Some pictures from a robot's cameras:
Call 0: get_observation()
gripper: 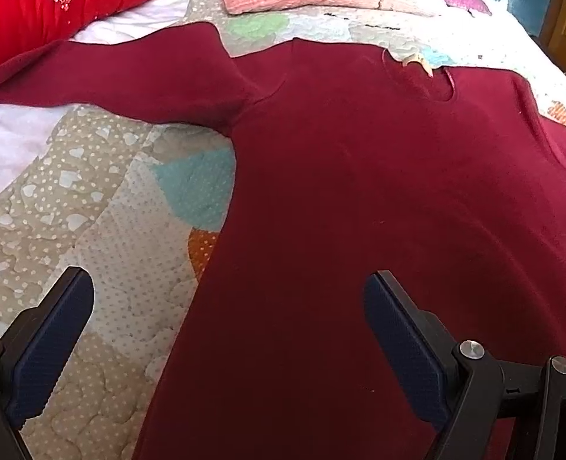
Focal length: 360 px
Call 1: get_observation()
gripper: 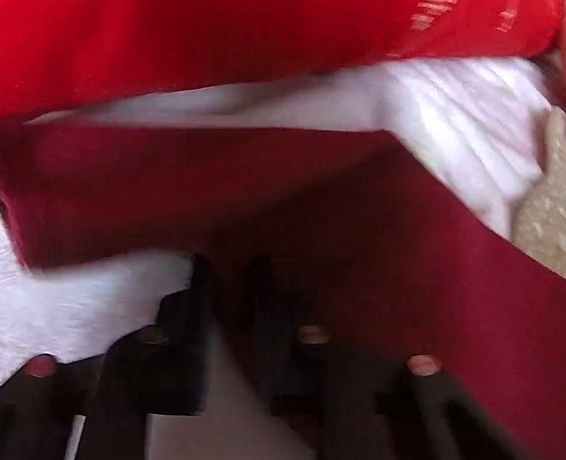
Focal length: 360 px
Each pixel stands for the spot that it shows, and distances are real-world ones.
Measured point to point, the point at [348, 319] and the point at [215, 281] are 43 millimeters apart.
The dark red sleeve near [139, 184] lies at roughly 96 millimeters from the camera.
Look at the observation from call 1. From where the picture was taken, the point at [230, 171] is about 107 millimeters away.
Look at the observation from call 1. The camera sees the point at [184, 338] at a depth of 79 millimeters.
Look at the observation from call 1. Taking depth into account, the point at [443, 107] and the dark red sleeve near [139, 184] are 187 millimeters apart.
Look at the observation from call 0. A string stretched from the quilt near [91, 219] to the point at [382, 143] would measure 229 millimeters.
